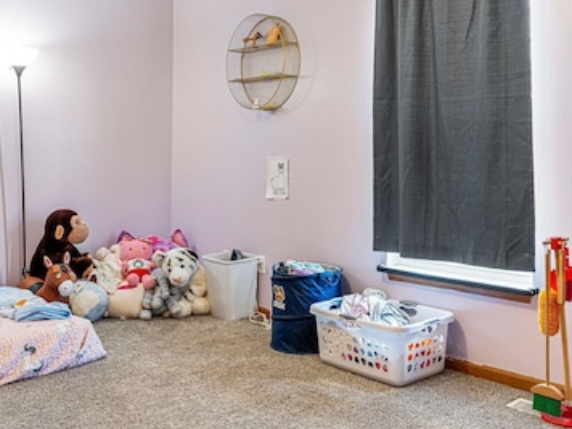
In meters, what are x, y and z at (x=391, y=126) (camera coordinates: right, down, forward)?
(0.54, -0.45, 3.28)

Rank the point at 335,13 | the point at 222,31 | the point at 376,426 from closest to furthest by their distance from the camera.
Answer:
the point at 376,426, the point at 335,13, the point at 222,31

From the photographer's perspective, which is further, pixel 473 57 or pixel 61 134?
pixel 61 134

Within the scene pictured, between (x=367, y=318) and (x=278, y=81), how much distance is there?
1.67 metres

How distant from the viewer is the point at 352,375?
3.12 meters

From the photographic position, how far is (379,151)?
10.9ft

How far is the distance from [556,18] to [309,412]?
1924 millimetres

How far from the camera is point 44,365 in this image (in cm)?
322

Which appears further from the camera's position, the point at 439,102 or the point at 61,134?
the point at 61,134

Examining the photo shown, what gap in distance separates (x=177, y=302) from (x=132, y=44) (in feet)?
6.28

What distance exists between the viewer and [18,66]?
4166 millimetres

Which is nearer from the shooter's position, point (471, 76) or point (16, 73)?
point (471, 76)

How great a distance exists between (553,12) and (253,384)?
2097 millimetres

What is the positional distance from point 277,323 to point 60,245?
5.46ft

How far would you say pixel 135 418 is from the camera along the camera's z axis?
2.68 meters

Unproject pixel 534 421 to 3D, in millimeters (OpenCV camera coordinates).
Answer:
(957, 797, 2512)

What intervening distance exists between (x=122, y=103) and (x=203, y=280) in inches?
56.4

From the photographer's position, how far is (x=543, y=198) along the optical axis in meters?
2.73

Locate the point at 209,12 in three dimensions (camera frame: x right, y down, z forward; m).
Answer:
(-0.54, -1.44, 4.61)

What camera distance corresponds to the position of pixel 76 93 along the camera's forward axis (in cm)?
456

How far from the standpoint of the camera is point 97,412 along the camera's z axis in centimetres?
276

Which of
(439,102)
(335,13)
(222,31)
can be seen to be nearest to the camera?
(439,102)

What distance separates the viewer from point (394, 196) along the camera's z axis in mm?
3290
